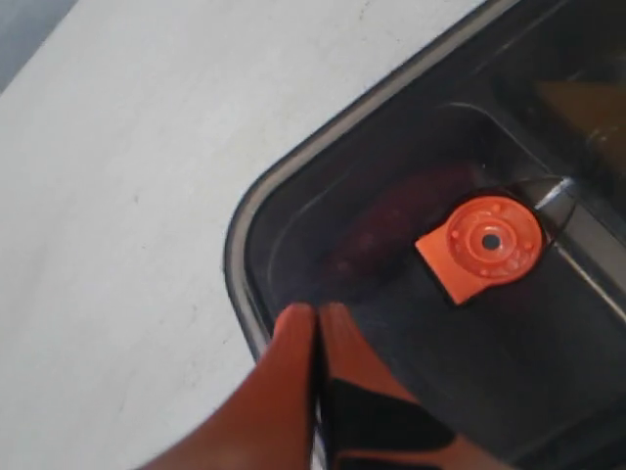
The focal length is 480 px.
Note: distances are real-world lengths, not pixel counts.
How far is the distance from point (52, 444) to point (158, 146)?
0.667 feet

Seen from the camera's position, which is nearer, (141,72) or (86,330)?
(86,330)

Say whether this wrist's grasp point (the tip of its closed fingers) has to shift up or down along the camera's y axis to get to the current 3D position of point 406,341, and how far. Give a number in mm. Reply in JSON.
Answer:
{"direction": "down", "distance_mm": 28}

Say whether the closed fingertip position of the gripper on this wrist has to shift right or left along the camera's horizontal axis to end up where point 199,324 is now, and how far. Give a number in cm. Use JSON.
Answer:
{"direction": "left", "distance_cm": 6.8}

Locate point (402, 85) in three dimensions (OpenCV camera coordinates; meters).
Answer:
(0.037, -0.052, 0.196)

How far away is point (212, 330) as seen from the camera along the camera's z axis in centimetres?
27.9

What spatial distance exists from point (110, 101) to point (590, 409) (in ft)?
1.210

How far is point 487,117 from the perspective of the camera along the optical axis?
0.203m

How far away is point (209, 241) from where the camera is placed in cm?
29.9

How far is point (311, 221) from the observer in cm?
21.3

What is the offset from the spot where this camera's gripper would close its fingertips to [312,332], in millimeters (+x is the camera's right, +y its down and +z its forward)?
(-1, -7, -21)

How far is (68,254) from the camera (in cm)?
34.9

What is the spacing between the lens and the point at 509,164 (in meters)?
0.208

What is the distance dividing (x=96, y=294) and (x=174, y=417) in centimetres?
10.5

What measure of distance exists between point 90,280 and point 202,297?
97 mm

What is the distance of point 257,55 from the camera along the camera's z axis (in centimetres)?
33.0

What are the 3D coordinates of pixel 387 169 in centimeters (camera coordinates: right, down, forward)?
(3.4, -1.9, 21.2)

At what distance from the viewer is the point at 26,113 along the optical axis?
42.7 centimetres

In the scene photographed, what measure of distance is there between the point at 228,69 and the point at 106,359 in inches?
8.19

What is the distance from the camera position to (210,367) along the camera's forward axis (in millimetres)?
272

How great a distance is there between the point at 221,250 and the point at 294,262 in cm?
9.3

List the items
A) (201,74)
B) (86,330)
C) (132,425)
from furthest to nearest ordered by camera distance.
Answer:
(201,74), (86,330), (132,425)

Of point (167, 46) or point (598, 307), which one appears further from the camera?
point (167, 46)

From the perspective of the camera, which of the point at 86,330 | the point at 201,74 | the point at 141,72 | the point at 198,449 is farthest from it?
the point at 141,72

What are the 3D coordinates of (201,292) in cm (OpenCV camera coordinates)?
(-6.7, 4.8, 29.0)

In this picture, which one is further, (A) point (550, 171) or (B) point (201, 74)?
(B) point (201, 74)

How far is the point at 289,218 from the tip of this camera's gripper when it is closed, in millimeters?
95
